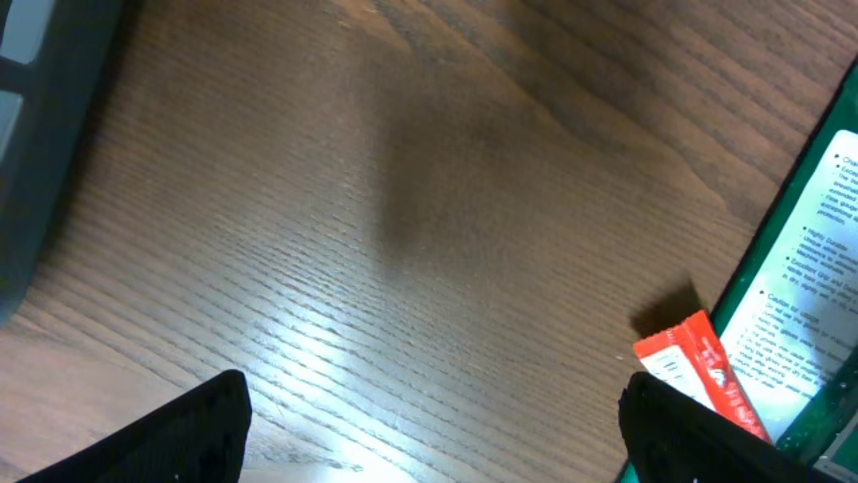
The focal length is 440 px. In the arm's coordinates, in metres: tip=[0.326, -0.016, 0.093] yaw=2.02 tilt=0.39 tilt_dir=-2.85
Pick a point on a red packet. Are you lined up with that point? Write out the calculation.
Red packet: pixel (680, 354)
Where the gripper would land: (415, 299)
Gap right in the image ~ 0.115 m
Gap up in the image ~ -0.021 m
Image right, in the arm's axes = (cos(yaw), sin(yaw)) = (cos(2.02), sin(2.02)) = (-0.434, 0.901)
Image up, in the arm's axes = (-sin(yaw), cos(yaw)) = (-0.901, -0.434)
Move = gap right * image right + gap up * image up = 0.115 * (-0.434, 0.901) + (-0.021) * (-0.901, -0.434) = (-0.031, 0.113) m
Goal = tip + move = (0.326, -0.016) + (-0.031, 0.113) = (0.295, 0.097) m
Length of the move = sqrt((-0.031)**2 + 0.113**2) = 0.117 m
Lined up (within 0.02 m)? 0.117 >= 0.02, so no
